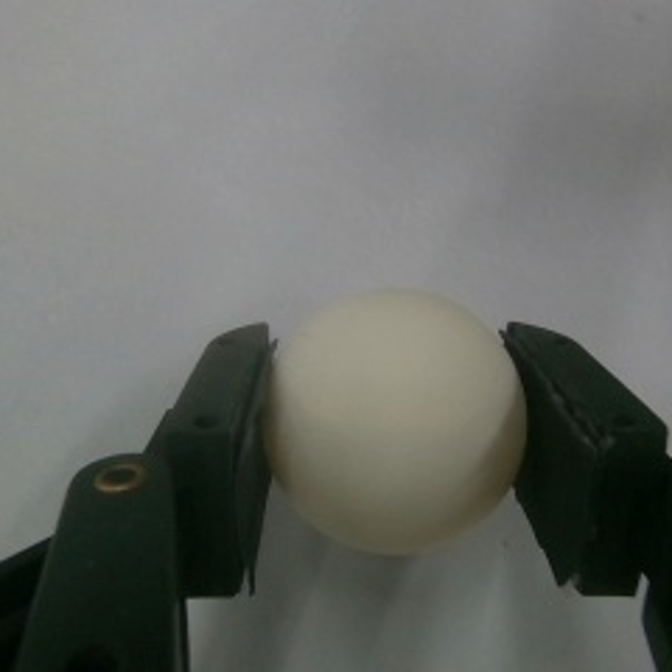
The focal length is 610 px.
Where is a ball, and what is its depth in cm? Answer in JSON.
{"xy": [393, 421], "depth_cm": 6.9}
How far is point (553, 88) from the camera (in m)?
0.200
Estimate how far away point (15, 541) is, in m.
0.108
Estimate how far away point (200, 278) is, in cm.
14.2
